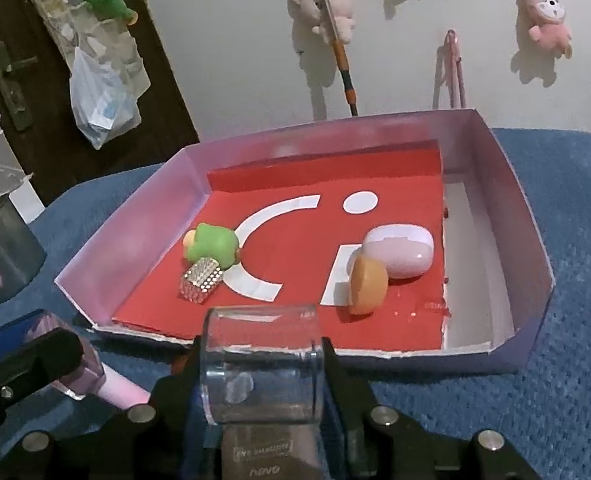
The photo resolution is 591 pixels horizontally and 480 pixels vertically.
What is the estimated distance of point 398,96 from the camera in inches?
47.17

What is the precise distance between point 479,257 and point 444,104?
1131mm

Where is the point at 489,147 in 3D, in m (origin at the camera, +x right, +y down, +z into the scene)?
(0.155, -0.074, 0.253)

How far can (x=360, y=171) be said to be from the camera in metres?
0.349

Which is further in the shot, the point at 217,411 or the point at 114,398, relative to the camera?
the point at 114,398

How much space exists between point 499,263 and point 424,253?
0.063 metres

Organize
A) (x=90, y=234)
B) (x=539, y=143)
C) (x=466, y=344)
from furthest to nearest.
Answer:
1. (x=90, y=234)
2. (x=539, y=143)
3. (x=466, y=344)

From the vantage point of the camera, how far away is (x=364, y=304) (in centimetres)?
21.5

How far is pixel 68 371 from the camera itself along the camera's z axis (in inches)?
4.68

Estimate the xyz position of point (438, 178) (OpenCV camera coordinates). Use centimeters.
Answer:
(13.4, -5.8, 31.9)

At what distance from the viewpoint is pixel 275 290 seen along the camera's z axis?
26.9 centimetres

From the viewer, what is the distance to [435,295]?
0.223 meters

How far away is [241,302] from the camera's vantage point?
266mm

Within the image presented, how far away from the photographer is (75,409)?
21.3 cm

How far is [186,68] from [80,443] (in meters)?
1.491

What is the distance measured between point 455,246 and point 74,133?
3.327 ft

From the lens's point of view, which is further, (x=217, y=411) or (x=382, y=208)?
(x=382, y=208)

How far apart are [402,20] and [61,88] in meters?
1.081

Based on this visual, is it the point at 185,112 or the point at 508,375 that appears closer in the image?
the point at 508,375

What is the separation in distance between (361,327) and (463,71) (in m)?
1.199

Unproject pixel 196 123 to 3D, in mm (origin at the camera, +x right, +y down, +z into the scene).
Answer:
(-418, -508, 1467)

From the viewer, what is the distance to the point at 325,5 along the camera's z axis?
0.951 m

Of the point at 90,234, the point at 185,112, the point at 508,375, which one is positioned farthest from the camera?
the point at 185,112
